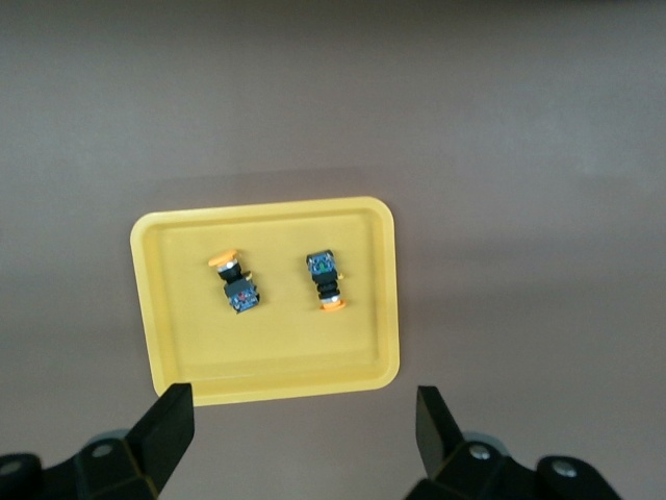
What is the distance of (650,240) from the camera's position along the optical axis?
0.57 meters

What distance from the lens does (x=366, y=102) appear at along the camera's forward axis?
1.705ft

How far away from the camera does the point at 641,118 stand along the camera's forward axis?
21.46 inches

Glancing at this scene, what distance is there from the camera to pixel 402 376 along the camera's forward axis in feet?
1.92

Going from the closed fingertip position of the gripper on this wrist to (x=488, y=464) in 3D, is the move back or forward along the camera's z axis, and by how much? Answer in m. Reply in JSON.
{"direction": "back", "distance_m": 0.063}

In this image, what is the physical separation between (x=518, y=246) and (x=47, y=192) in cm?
63.4

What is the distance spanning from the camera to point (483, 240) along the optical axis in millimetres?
559

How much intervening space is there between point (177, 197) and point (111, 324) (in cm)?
19.8

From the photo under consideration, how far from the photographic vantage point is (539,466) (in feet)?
0.33

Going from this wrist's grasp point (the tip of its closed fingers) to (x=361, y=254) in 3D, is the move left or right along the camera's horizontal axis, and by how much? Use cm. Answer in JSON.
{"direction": "right", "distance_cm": 4.6}

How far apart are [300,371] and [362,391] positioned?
0.10 meters

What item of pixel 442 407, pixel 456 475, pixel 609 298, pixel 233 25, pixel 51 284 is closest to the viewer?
pixel 456 475

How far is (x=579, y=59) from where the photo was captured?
1.731ft

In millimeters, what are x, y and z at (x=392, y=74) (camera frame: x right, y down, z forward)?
(74, -228, 516)

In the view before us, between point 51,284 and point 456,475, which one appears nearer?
point 456,475

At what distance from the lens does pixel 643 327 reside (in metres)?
0.60

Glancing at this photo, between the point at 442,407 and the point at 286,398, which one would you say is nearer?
the point at 442,407

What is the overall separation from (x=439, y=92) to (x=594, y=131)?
22.3 cm

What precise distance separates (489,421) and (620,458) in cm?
22.9

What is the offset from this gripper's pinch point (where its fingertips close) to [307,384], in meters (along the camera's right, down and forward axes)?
(-0.028, 0.124, 0.391)

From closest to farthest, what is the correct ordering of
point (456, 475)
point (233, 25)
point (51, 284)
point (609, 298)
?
point (456, 475) → point (233, 25) → point (51, 284) → point (609, 298)

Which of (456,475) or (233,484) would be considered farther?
(233,484)

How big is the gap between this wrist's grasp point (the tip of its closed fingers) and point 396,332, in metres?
0.40

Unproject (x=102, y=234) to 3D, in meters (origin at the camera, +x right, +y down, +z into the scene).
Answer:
(-0.307, -0.022, 0.526)

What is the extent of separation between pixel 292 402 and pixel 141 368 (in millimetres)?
218

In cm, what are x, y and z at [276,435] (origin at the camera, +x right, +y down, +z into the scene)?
(-8.7, 27.0, 58.8)

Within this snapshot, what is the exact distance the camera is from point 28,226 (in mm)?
519
